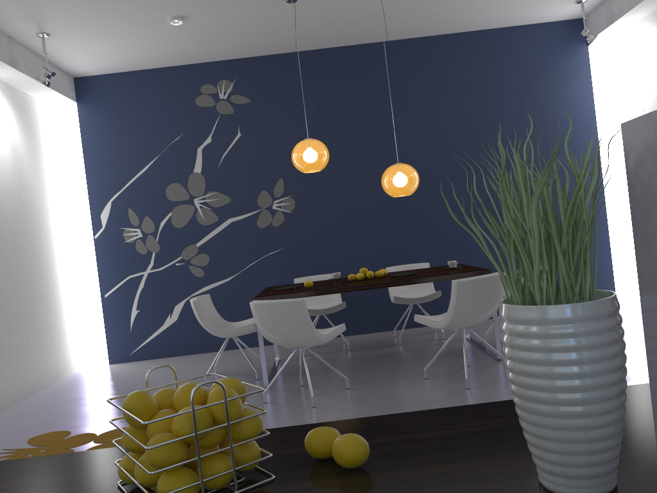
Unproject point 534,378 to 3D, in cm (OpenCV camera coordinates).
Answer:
(25, 16, 70)

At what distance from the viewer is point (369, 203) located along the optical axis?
6915 millimetres

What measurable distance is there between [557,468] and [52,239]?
6.73 meters

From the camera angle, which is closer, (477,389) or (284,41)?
(477,389)

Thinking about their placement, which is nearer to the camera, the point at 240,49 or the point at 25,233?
the point at 25,233

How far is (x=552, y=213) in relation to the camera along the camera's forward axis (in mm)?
690

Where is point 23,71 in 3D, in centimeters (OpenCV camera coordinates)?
(-304, -174, 568)

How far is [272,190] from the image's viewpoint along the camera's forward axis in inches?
272

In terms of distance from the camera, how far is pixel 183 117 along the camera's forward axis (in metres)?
6.89

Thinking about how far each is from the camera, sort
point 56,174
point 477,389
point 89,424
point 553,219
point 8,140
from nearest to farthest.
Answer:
point 553,219
point 477,389
point 89,424
point 8,140
point 56,174

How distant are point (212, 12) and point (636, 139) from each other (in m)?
5.50

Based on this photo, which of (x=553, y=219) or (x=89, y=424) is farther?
(x=89, y=424)

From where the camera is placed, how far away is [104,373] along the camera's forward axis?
637cm

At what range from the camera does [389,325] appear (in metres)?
6.94

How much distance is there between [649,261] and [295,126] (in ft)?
21.3

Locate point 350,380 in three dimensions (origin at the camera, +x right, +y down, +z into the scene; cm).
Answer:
(19, 113, 478)

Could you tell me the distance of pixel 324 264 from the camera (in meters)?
6.92

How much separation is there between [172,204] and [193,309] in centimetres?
209

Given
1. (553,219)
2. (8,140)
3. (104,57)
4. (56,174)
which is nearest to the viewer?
(553,219)

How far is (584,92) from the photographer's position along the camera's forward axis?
691cm

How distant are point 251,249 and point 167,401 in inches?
238

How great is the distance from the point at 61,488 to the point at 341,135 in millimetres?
6246

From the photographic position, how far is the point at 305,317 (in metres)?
4.14
